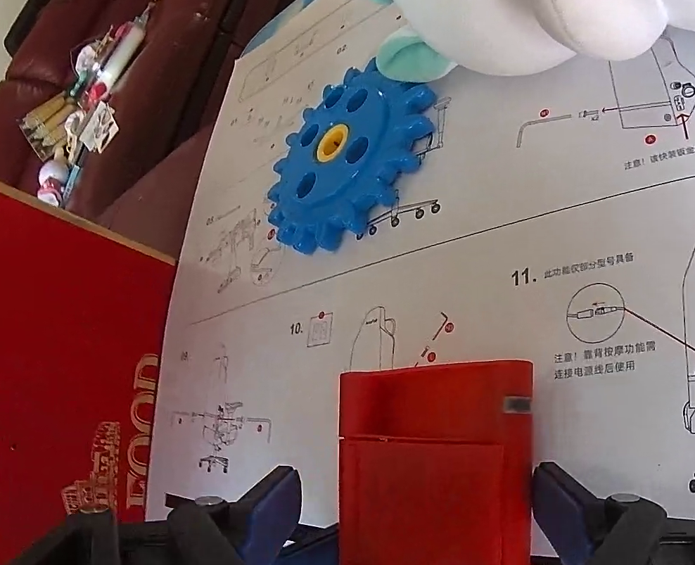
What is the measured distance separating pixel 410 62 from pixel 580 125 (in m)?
0.095

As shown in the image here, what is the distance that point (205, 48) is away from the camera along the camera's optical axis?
136.3 cm

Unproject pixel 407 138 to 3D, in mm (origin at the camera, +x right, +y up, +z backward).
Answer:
(27, 70, -247)

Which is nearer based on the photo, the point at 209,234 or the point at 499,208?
the point at 499,208

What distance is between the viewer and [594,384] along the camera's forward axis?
0.150 meters

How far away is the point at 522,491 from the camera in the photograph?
0.121 meters

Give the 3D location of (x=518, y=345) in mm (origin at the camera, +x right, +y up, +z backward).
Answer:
(59, -21, -176)

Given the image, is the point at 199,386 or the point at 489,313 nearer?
the point at 489,313

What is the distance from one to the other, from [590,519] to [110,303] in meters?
0.349

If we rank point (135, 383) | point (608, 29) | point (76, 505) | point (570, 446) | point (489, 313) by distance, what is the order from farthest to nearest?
1. point (135, 383)
2. point (76, 505)
3. point (489, 313)
4. point (570, 446)
5. point (608, 29)

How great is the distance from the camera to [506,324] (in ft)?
0.598

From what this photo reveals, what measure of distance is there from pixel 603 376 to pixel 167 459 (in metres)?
0.300

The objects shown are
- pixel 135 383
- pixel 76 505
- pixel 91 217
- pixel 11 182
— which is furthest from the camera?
pixel 11 182

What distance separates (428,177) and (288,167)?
105 mm

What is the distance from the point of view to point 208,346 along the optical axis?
1.118 ft

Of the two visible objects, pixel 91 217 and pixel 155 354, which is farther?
pixel 91 217

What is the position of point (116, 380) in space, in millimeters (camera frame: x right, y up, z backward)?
(-168, -65, -350)

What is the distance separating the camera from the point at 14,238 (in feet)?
0.963

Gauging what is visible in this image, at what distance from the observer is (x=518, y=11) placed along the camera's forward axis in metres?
0.153

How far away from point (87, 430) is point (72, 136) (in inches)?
56.20

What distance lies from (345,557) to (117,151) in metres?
1.219

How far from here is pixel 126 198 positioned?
2.536ft

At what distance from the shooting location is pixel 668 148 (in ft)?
0.507
